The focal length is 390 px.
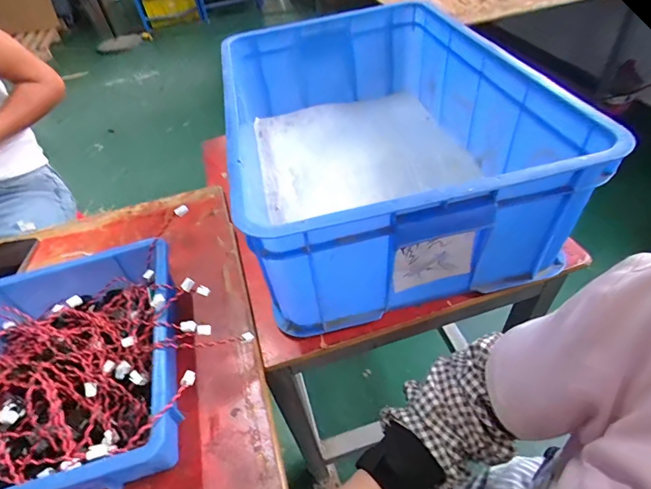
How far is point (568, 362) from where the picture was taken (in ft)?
0.765

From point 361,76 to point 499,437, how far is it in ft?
2.447

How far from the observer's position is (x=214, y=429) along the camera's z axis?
1.378 feet

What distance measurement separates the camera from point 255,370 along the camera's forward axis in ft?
1.518

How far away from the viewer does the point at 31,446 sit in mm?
385

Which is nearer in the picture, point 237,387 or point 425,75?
point 237,387

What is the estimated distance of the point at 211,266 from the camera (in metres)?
0.588

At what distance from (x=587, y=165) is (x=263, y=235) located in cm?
32.5

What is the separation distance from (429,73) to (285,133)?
1.041 feet

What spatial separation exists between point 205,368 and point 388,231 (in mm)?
275

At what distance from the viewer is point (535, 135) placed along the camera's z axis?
532mm

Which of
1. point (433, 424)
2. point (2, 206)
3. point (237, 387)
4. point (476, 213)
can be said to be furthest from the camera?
point (2, 206)

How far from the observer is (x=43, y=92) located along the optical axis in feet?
2.749

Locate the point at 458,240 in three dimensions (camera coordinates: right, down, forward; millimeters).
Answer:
(152, -5, 449)

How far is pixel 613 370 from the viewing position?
0.701 ft

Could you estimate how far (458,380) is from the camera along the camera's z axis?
377 millimetres

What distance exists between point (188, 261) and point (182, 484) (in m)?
0.315

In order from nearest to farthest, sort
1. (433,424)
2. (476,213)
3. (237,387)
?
(433,424) < (476,213) < (237,387)

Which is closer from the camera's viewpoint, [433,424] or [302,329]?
[433,424]

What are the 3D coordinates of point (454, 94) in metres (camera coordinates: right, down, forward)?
(0.237, -0.276, 0.722)

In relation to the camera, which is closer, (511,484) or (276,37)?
(511,484)

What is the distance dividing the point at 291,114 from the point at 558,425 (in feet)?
2.611

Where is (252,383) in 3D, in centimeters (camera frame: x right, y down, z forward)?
(-8.6, 16.2, 45.1)
